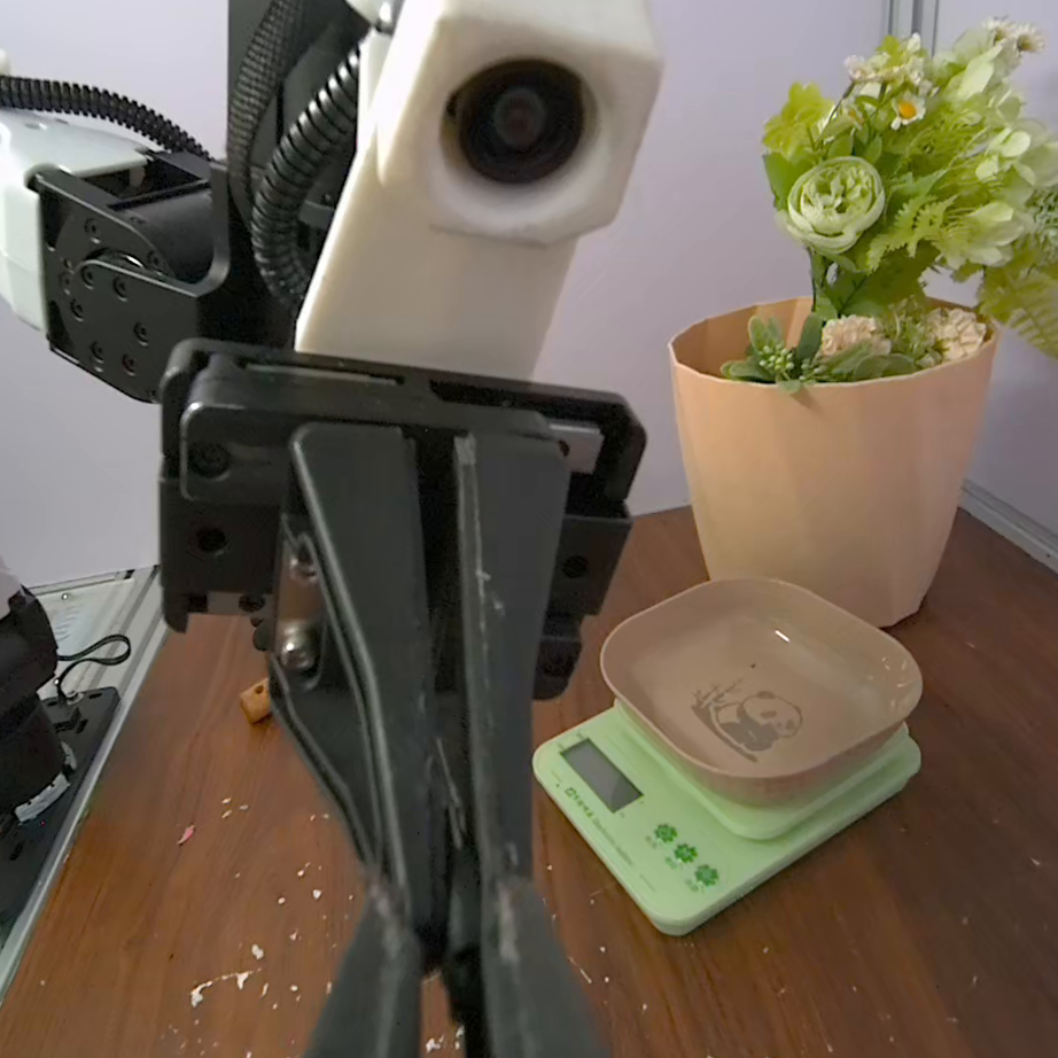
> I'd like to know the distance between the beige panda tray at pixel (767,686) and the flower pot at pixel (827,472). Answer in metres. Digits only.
0.125
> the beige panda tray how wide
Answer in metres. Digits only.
0.139
